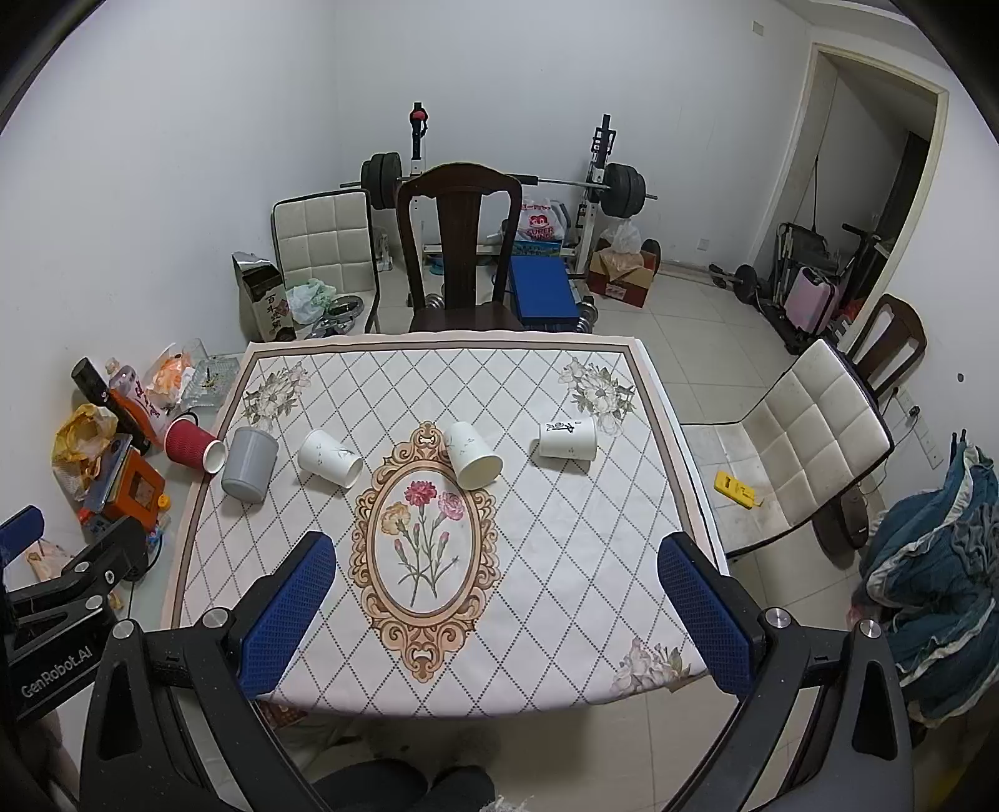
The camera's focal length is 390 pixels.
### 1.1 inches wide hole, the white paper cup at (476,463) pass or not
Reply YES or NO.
NO.

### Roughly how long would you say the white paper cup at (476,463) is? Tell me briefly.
Roughly 4.1 inches.

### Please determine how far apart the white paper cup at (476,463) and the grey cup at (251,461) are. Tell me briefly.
Somewhere around 14.0 inches.

